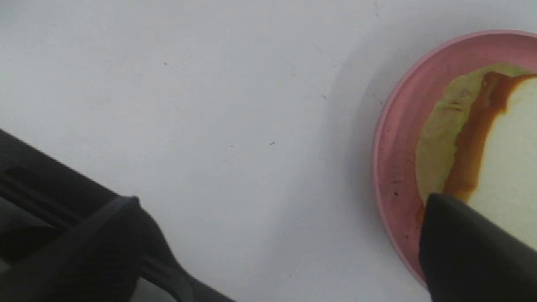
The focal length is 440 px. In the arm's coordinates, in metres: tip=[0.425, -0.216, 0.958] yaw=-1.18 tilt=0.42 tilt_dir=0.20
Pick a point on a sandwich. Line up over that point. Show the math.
Sandwich: at (530, 157)
Where the gripper would land: (251, 168)
Offset right in the picture ≈ 0.184 m
Offset up in the picture ≈ 0.012 m
Picture right, in the arm's axes = (cos(yaw), sin(yaw)) = (cos(-1.18), sin(-1.18)) = (0.381, -0.925)
Picture up, in the arm's axes = (-sin(yaw), cos(yaw)) = (0.925, 0.381)
Move = offset right × picture right + offset up × picture up = 0.184 × (0.381, -0.925) + 0.012 × (0.925, 0.381) = (0.081, -0.166) m
Target = tip + move = (0.425, -0.216) + (0.081, -0.166) = (0.506, -0.382) m
Distance to move = √(0.081² + (-0.166)²) = 0.185 m
Lined up already (within 0.02 m)? 0.185 ≥ 0.02, so no
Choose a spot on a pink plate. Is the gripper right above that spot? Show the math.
Pink plate: at (397, 139)
Where the gripper would land: (251, 168)
Offset right in the picture ≈ 0.112 m
Offset up in the picture ≈ 0.022 m
Picture right, in the arm's axes = (cos(yaw), sin(yaw)) = (cos(-1.18), sin(-1.18)) = (0.381, -0.925)
Picture up, in the arm's axes = (-sin(yaw), cos(yaw)) = (0.925, 0.381)
Move = offset right × picture right + offset up × picture up = 0.112 × (0.381, -0.925) + 0.022 × (0.925, 0.381) = (0.063, -0.095) m
Target = tip + move = (0.425, -0.216) + (0.063, -0.095) = (0.488, -0.311) m
Distance to move = √(0.063² + (-0.095)²) = 0.114 m
Lined up (within 0.02 m)? 0.114 ≥ 0.02, so no
